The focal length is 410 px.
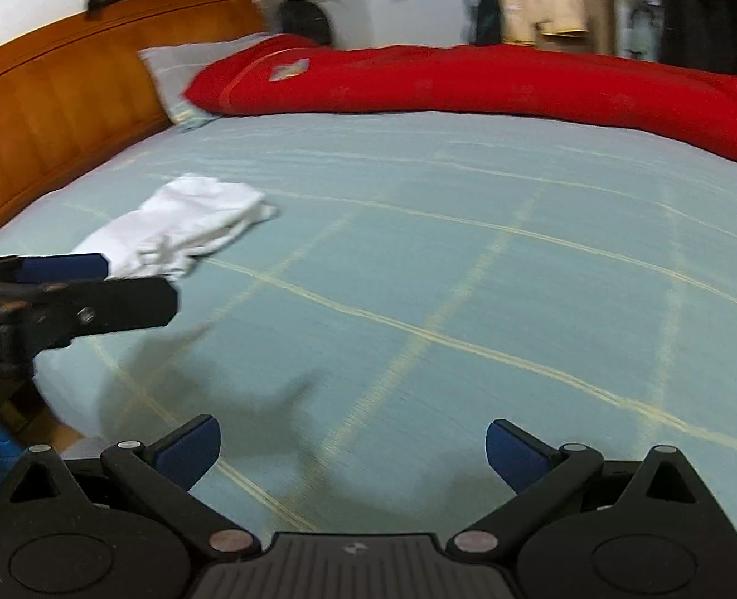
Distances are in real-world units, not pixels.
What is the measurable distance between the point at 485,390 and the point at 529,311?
0.083 metres

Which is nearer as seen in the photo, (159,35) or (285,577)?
(285,577)

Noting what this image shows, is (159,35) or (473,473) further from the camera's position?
(159,35)

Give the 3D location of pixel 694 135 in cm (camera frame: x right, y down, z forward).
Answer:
(59.9, -31.6, 55.2)

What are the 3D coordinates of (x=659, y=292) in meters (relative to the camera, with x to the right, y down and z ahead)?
(0.247, -0.011, 0.292)

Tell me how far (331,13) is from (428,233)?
7.752 feet

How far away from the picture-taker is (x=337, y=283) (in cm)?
35.3

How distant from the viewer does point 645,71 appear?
25.87 inches

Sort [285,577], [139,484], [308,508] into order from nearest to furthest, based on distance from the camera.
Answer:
1. [285,577]
2. [139,484]
3. [308,508]

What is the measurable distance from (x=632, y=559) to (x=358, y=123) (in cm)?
86.5

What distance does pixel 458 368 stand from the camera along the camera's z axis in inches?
10.33

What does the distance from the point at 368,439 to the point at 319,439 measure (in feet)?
0.096

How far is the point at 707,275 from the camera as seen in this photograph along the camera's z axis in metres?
0.307

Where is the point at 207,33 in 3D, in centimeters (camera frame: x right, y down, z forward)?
(-63.5, -108.4, 134.8)

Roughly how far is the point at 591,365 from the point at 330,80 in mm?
904

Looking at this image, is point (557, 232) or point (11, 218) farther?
point (11, 218)

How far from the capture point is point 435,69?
2.597 ft

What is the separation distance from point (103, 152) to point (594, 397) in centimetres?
146.0

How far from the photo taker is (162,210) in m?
0.488

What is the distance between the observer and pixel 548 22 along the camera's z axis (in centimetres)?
139.1

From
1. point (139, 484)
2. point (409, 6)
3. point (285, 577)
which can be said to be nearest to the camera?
point (285, 577)

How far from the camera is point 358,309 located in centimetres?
32.3

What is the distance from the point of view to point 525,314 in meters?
0.294
